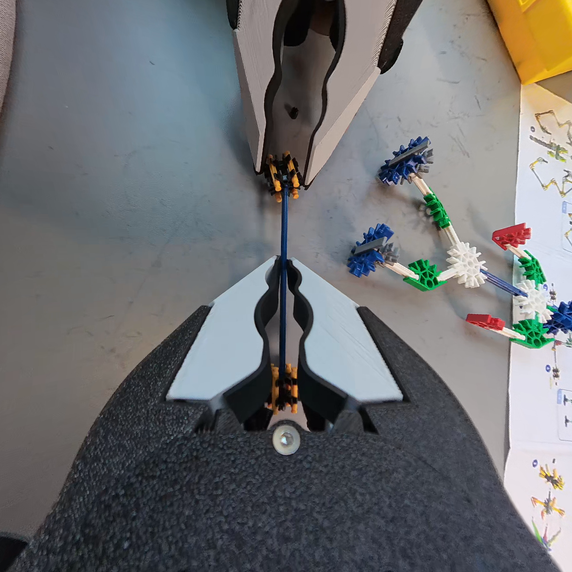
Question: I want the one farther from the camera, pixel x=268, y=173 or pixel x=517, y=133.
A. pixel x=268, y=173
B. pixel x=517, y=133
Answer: B.

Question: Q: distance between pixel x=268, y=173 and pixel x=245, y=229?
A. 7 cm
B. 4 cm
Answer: B.

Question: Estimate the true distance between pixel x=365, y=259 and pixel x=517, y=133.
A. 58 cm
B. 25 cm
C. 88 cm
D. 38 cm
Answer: B.

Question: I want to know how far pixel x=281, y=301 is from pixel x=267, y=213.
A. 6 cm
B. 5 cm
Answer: A.

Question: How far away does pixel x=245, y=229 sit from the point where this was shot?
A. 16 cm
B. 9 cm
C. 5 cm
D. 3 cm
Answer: A.

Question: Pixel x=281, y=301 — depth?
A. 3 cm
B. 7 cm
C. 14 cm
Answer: C.

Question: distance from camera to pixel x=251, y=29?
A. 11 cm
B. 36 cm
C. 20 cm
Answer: A.

